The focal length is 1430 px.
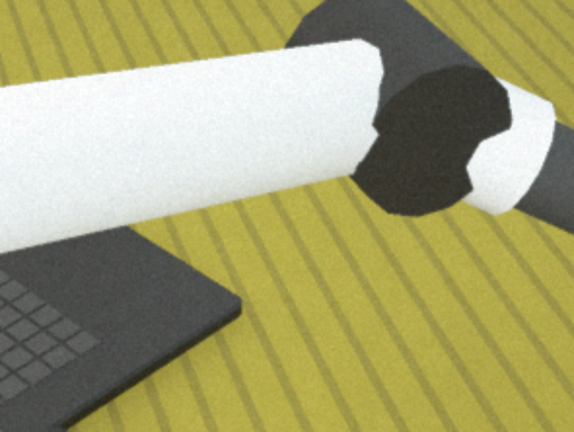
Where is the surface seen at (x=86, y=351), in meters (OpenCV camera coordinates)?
(-0.126, 0.085, 0.889)

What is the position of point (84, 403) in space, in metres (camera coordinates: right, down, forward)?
(-0.122, 0.113, 0.852)

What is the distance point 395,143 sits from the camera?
64.1 cm

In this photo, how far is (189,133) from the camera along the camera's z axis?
55.2 centimetres

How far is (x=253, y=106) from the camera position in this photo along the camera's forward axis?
579mm

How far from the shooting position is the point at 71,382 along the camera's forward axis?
867 millimetres

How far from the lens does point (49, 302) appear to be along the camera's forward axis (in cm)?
93.0

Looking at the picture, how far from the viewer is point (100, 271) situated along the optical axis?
0.95 meters

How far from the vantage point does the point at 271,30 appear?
1239mm

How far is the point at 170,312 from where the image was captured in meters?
0.92

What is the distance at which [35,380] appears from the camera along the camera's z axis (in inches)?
34.17
